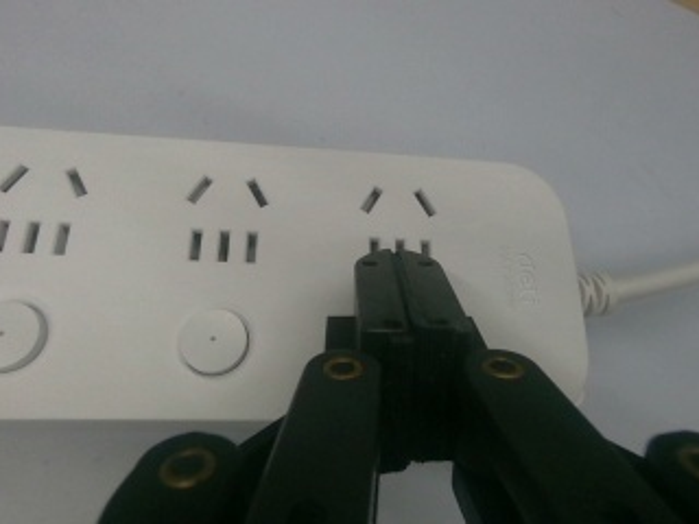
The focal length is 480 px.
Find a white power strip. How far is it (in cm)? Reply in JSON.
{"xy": [116, 269], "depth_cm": 10.4}
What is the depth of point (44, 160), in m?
0.110
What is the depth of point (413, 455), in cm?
7.8
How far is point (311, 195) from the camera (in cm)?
11.6
